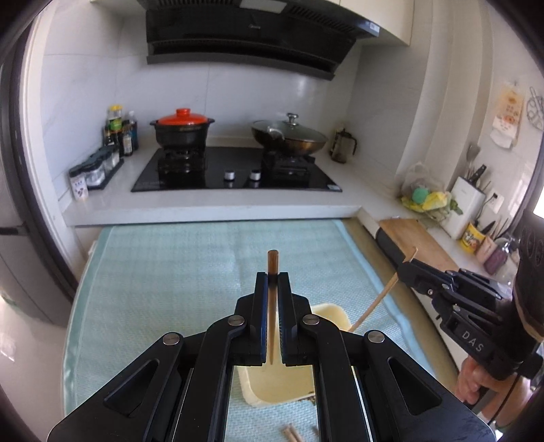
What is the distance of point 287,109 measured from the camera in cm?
97.1

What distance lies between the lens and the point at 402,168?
0.76 meters

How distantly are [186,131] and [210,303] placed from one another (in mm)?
553

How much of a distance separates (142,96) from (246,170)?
25.94 inches

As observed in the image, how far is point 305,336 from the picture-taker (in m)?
0.07

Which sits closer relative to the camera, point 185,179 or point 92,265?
point 92,265

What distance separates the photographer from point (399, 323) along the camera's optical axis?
0.40m

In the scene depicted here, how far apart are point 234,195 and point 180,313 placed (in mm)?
377

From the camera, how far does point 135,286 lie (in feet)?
1.24

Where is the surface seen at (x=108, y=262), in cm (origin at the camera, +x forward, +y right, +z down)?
(40.4, -40.4, 9.3)

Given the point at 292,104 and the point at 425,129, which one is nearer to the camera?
the point at 425,129

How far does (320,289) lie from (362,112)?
0.94 m

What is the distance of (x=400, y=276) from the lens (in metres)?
0.15

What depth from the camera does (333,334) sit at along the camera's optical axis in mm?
65

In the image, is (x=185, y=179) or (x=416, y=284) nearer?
(x=416, y=284)

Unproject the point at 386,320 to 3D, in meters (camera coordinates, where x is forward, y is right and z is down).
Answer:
(0.407, 0.277, 0.228)

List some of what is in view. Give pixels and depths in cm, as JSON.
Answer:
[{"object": "teal mat", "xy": [177, 272], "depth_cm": 43.7}, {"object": "raised stove counter", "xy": [211, 212], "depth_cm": 56.8}]

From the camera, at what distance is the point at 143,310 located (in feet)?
1.12
